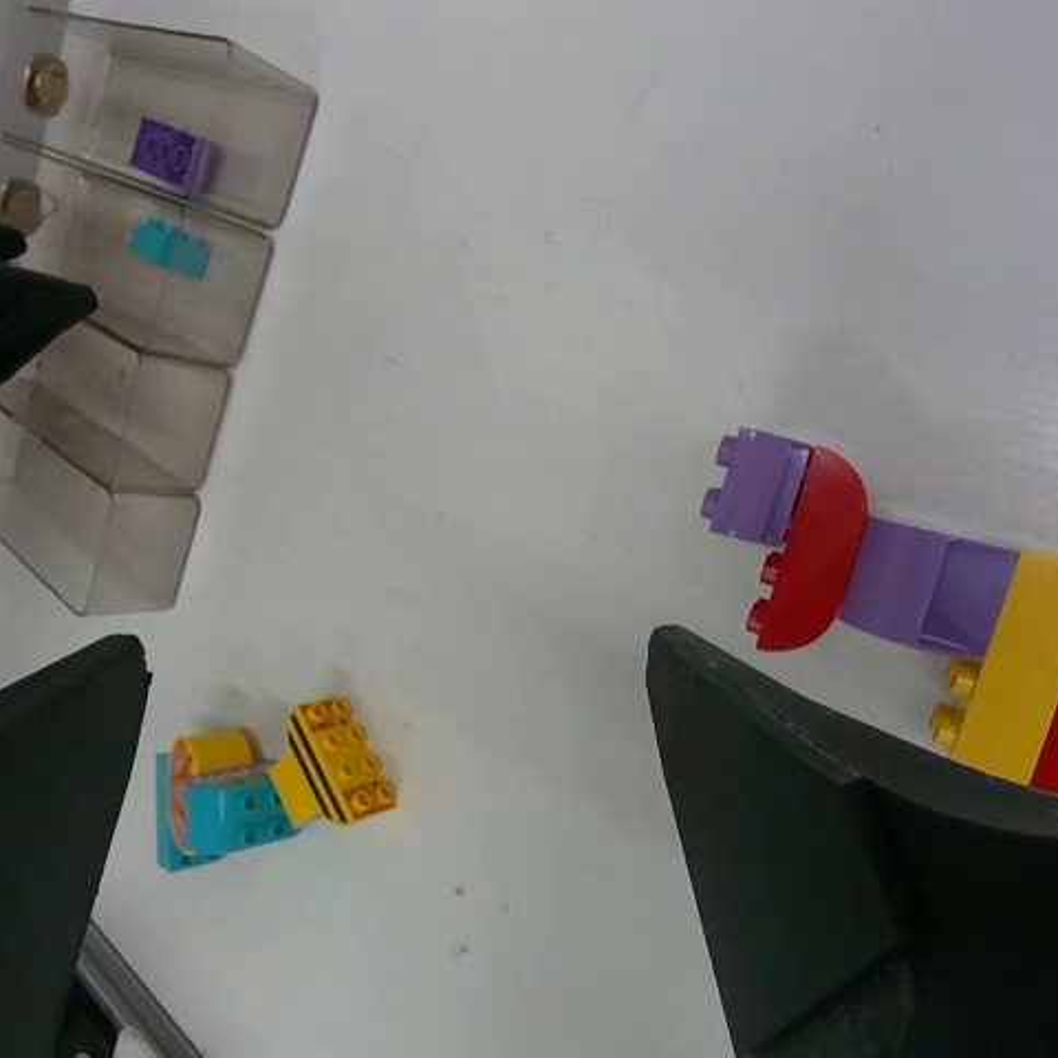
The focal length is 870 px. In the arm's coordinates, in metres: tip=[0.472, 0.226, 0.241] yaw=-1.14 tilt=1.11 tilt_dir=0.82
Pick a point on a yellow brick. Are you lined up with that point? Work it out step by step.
Yellow brick: pixel (1017, 688)
Where the gripper would land if lowered vertically: (770, 630)
Gap right in the picture ≈ 0.077 m
Gap up in the picture ≈ -0.015 m
Picture right, in the arm's axes = (cos(yaw), sin(yaw)) = (cos(-1.14), sin(-1.14)) = (0.418, -0.909)
Picture up, in the arm's axes = (-sin(yaw), cos(yaw)) = (0.909, 0.418)
Move = gap right × picture right + gap up × picture up = 0.077 × (0.418, -0.909) + (-0.015) × (0.909, 0.418) = (0.019, -0.076) m
Goal = tip + move = (0.472, 0.226) + (0.019, -0.076) = (0.491, 0.150) m
Distance to move = √(0.019² + (-0.076)²) = 0.078 m
Lined up (within 0.02 m)? 0.078 ≥ 0.02, so no
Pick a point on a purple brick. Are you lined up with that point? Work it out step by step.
Purple brick: pixel (929, 589)
Where the gripper would land if lowered vertically: (770, 630)
Gap right in the picture ≈ 0.060 m
Gap up in the picture ≈ 0.012 m
Picture right, in the arm's axes = (cos(yaw), sin(yaw)) = (cos(-1.14), sin(-1.14)) = (0.418, -0.909)
Picture up, in the arm's axes = (-sin(yaw), cos(yaw)) = (0.909, 0.418)
Move = gap right × picture right + gap up × picture up = 0.060 × (0.418, -0.909) + 0.012 × (0.909, 0.418) = (0.036, -0.050) m
Goal = tip + move = (0.472, 0.226) + (0.036, -0.050) = (0.508, 0.176) m
Distance to move = √(0.036² + (-0.050)²) = 0.062 m
Lined up (within 0.02 m)? 0.062 ≥ 0.02, so no
